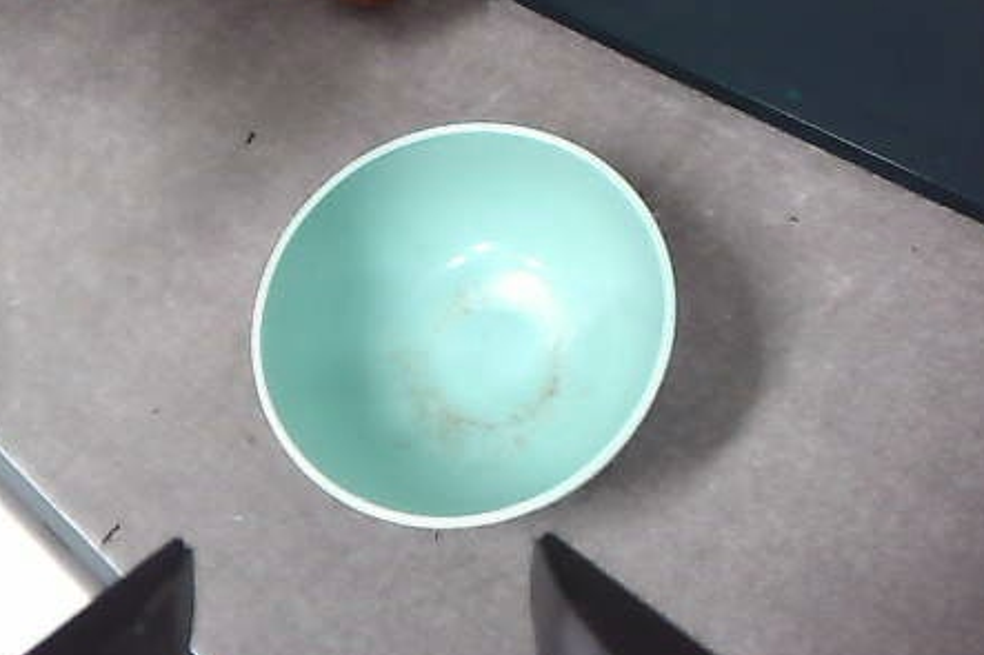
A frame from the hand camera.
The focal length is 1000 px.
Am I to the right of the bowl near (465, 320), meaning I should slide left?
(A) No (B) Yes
(A) No
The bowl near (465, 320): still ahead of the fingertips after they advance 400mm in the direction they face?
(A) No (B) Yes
(A) No
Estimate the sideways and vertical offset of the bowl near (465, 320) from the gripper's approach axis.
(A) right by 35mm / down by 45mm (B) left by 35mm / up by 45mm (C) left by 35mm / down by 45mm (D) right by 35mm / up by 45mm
(A) right by 35mm / down by 45mm
